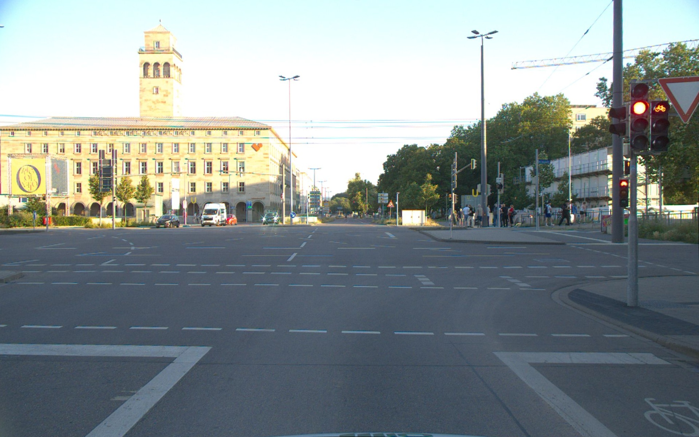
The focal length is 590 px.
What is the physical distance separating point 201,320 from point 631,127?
765 centimetres

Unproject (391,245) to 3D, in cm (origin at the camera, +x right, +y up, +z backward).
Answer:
(149, -119, -2396)

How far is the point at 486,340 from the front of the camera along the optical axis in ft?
24.3

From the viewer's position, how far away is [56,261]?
17747 mm

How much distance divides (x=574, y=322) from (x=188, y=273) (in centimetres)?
923

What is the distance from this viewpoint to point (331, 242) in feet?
85.6

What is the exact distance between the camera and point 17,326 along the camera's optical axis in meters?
7.64

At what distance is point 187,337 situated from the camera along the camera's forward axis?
722cm

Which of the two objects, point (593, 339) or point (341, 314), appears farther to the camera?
point (341, 314)

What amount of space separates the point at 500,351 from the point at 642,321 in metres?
2.99

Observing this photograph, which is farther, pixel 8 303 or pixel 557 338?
pixel 8 303

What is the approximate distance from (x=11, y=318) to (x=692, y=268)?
51.7ft

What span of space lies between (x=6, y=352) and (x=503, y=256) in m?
15.5

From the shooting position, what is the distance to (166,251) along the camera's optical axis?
21.4 metres

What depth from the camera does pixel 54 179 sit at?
7466 centimetres

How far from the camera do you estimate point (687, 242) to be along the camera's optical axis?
23850 millimetres

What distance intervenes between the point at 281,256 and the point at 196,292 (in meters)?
8.03

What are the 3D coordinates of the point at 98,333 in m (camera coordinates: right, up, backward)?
(-3.25, -1.44, -7.46)

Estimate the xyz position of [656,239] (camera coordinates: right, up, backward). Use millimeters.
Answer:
(13144, -1019, -25599)

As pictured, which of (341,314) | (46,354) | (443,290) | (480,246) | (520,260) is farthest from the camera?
(480,246)

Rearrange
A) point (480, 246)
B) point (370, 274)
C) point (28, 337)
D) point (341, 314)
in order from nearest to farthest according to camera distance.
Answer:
1. point (28, 337)
2. point (341, 314)
3. point (370, 274)
4. point (480, 246)

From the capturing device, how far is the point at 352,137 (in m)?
35.8

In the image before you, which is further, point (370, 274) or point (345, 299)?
point (370, 274)
